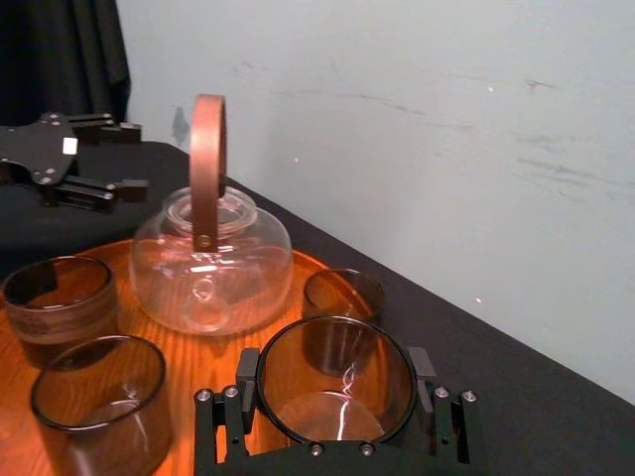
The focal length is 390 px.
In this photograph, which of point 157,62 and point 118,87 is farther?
point 118,87

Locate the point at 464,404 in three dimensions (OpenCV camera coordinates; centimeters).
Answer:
(5.6, 6.2, 15.0)

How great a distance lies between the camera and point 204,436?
5.54 inches

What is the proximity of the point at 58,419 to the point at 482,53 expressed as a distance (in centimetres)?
40.6

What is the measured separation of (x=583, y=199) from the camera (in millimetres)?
306

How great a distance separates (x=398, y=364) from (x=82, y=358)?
0.602ft

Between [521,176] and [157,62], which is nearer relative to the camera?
[521,176]

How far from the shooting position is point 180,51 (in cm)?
67.7

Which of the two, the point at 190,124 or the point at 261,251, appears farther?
the point at 190,124

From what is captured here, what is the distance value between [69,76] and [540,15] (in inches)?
34.51

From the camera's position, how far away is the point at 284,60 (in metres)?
0.503

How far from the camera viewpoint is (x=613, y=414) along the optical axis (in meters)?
0.298

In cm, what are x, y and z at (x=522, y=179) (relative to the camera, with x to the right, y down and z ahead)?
(17.5, -5.5, 33.5)

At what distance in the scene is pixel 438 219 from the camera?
1.324ft

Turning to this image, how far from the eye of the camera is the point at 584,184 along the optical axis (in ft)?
0.995

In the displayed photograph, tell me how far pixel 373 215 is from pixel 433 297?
0.386ft

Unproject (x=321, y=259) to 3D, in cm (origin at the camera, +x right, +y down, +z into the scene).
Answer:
(0.3, 1.8, 45.7)

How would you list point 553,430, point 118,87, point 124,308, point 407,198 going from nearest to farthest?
point 553,430, point 124,308, point 407,198, point 118,87

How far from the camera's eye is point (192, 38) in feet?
2.098

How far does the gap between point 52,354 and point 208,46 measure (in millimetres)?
521

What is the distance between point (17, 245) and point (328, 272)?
348 millimetres

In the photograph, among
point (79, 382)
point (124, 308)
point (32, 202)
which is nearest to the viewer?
point (79, 382)

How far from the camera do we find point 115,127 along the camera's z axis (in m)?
0.351
